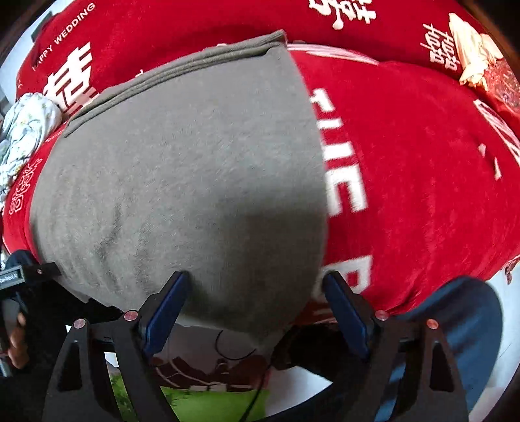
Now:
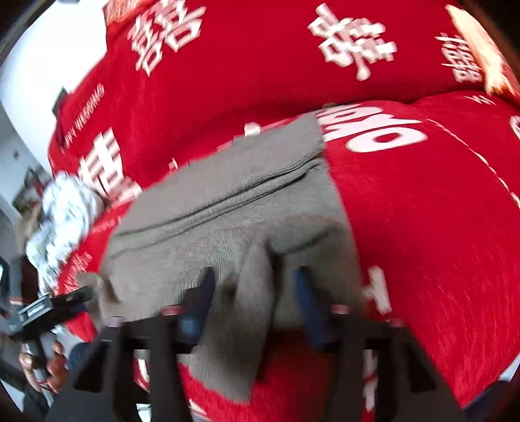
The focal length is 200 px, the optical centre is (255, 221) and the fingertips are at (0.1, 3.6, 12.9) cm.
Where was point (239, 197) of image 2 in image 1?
[194, 62]
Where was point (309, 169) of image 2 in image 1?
[269, 48]
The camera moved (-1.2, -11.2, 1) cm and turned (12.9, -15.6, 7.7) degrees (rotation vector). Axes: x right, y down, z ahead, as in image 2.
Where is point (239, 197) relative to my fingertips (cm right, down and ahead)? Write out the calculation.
In image 1: (194, 62)
Lens distortion: too large to triangulate
Depth by eye ≈ 21.3 cm
Right of the camera = (x - centre x) · depth / focal length = (239 - 255) · 21.3 / 200 = -1.7 cm
Down from the camera = (y - centre y) · depth / focal length = (197 - 221) · 21.3 / 200 = -2.6 cm
Offset = (right, down, depth) - fingertips = (-1.7, -2.6, 21.3) - (0.1, 3.6, 12.9) = (-1.8, -6.2, 8.4) cm
Between the fingers? no
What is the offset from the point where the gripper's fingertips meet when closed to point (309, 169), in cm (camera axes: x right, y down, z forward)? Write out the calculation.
In image 1: (269, 48)
Lens distortion: too large to triangulate
Depth by eye ≈ 19.1 cm
Right of the camera ≈ 5.5 cm
Down from the camera ≈ -5.2 cm
Offset = (right, down, depth) - fingertips = (5.5, -5.2, 19.1) - (0.1, 3.6, 12.9) = (5.4, -8.8, 6.2) cm
Between the fingers? no
